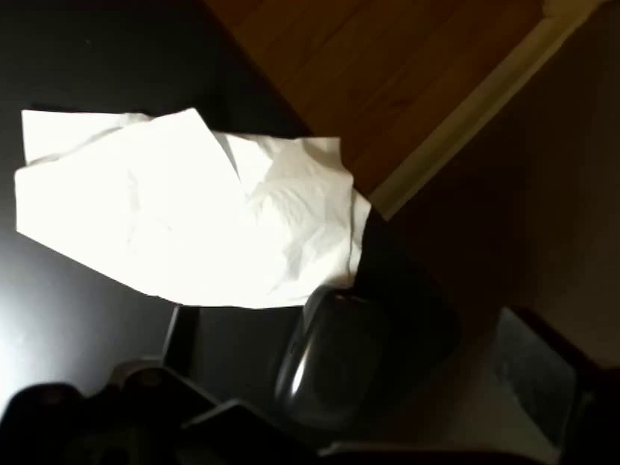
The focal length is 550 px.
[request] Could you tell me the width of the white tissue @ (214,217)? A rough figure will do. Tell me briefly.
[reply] The physical width of the white tissue @ (214,217) comes out to 0.11 m.
